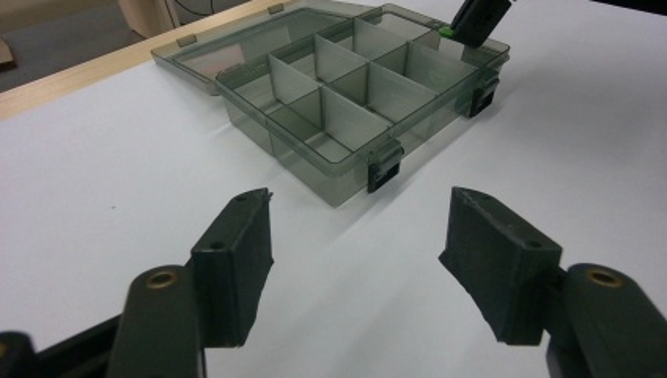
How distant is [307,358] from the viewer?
0.525 feet

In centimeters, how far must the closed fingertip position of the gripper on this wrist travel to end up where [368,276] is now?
8.5

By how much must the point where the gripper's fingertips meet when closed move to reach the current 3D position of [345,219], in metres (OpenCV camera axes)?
(-0.002, 0.012, 0.100)

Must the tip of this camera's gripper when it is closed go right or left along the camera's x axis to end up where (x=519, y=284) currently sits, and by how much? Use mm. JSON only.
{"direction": "right", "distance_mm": 29}

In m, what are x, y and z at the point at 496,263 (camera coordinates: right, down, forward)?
(0.036, 0.017, 0.076)

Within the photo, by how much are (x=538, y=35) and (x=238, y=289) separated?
0.442 metres

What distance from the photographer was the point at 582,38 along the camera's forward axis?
375 millimetres

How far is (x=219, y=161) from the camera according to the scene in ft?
0.821

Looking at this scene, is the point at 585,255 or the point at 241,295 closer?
the point at 241,295

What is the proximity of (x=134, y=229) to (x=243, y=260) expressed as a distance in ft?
0.564

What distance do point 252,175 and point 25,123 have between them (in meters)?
0.210

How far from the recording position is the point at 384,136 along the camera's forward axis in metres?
0.203

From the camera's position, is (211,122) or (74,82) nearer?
(211,122)

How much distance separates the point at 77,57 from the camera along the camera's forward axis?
5.800 ft

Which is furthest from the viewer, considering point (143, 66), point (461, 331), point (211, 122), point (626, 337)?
point (143, 66)

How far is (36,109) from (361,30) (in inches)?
11.59

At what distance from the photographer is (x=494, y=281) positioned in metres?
0.077

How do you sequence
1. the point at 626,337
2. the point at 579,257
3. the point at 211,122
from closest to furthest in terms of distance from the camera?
the point at 626,337, the point at 579,257, the point at 211,122

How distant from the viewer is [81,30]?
196.6cm

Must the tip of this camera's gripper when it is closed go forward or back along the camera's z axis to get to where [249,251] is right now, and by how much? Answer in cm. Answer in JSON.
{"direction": "back", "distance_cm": 3.5}

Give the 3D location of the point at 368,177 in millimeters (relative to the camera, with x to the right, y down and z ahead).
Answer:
(22, -7, 213)

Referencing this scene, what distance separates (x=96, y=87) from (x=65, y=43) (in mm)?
2113

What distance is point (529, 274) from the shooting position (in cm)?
6.9

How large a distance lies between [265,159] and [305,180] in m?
0.042

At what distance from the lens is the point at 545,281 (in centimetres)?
6.9

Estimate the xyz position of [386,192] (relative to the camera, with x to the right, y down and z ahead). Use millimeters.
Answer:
(35, 2, 227)
